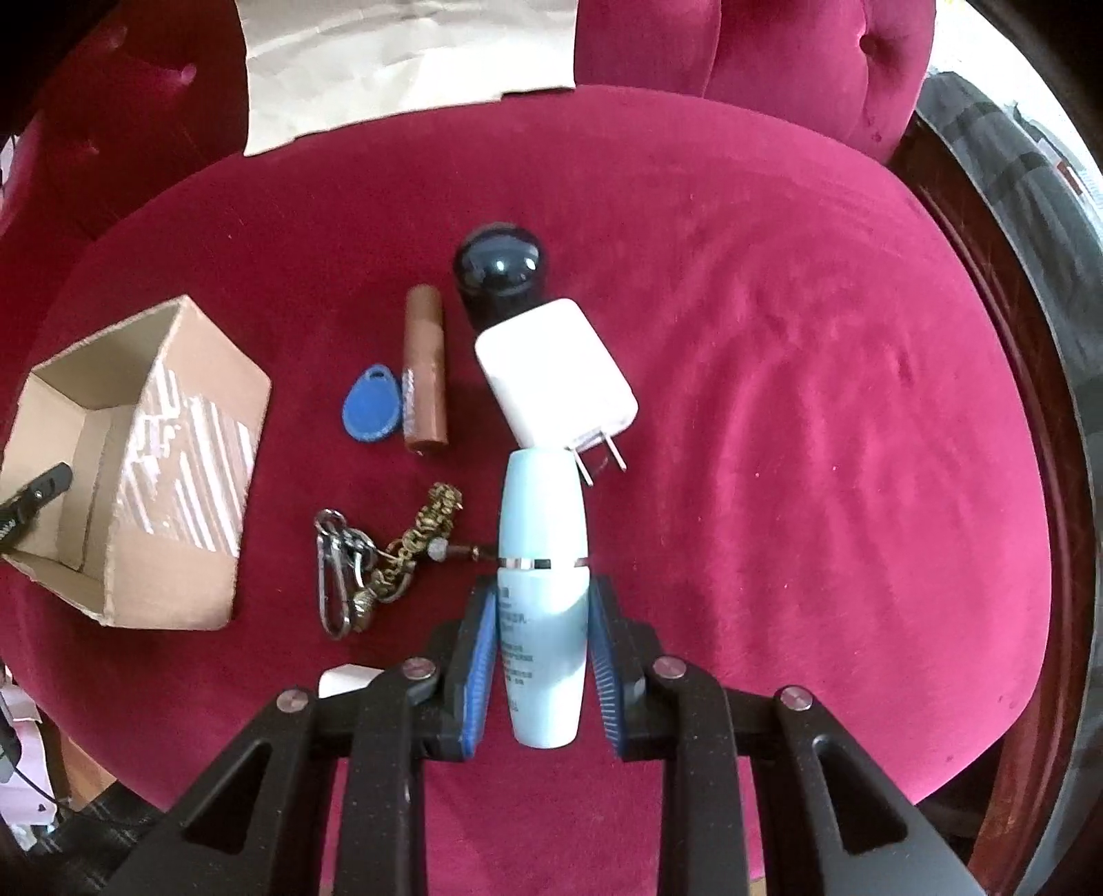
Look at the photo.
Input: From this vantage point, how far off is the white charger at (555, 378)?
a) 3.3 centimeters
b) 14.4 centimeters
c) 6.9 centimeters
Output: b)
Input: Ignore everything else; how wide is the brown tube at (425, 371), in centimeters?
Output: 1.7 centimeters
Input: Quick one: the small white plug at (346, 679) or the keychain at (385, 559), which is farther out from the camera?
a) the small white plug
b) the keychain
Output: b)
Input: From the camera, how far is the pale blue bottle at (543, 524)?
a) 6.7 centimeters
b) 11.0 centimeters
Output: b)
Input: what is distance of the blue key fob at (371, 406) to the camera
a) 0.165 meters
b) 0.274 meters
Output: a)
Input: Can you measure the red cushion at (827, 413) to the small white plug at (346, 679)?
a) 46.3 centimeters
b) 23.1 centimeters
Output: b)
